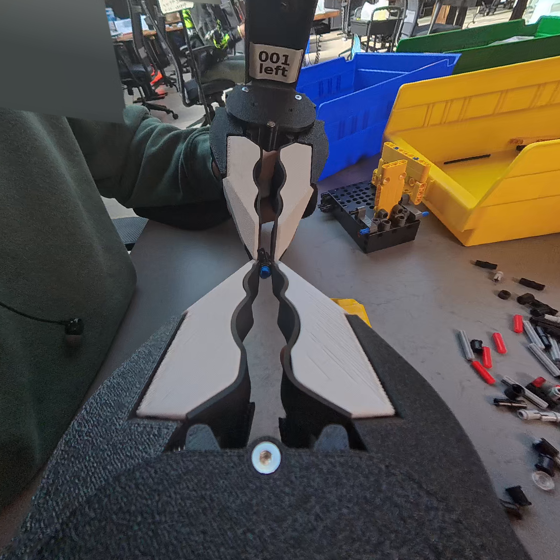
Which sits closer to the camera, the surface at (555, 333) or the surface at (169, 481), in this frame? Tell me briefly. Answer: The surface at (169, 481) is closer.
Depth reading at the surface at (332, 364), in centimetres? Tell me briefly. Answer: Maybe 7.6 cm.
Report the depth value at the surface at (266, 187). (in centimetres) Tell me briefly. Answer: Roughly 24.7 cm.
